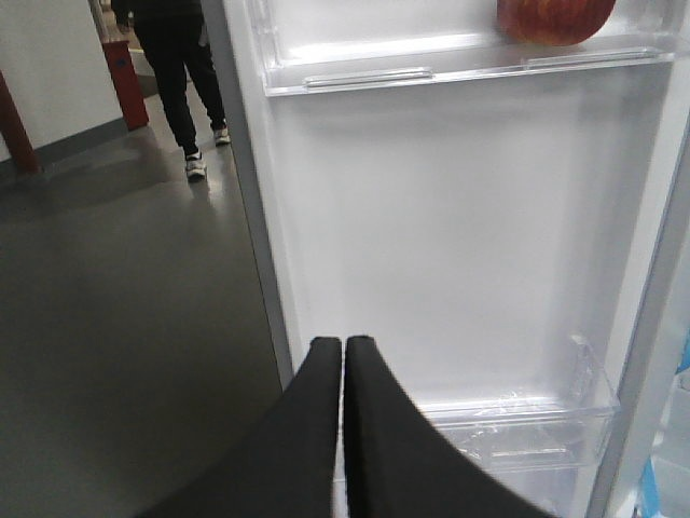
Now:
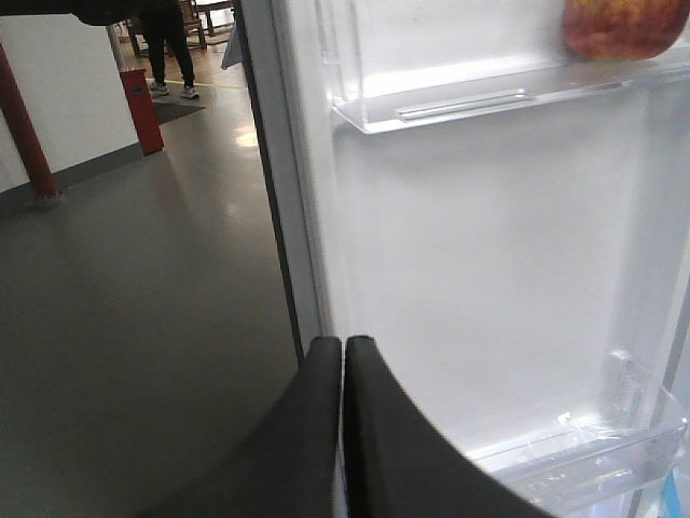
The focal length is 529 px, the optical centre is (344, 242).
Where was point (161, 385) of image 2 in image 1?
[144, 364]
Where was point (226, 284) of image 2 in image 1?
[211, 262]
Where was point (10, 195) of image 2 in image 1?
out of view
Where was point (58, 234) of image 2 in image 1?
[41, 211]
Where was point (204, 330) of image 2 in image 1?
[188, 309]
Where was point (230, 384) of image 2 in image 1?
[213, 363]
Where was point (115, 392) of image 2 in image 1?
[98, 370]
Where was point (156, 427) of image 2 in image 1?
[139, 405]
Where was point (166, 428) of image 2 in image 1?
[149, 406]
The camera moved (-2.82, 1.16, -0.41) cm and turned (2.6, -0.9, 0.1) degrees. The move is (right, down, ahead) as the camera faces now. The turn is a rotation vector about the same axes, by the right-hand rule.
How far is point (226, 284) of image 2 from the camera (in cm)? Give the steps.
Match in image 1: (211, 262)
Lens distortion: small
With the camera's turn undone = (211, 262) rotated by (-2.6, 0.9, -0.1) degrees = (220, 286)
Parallax in x = 220 - 226 = -6 px, too small to triangulate
Estimated depth ≈ 208.8 cm
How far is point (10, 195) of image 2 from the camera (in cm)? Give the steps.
Match in image 1: out of view, so can't triangulate
Estimated depth ≈ 289.1 cm
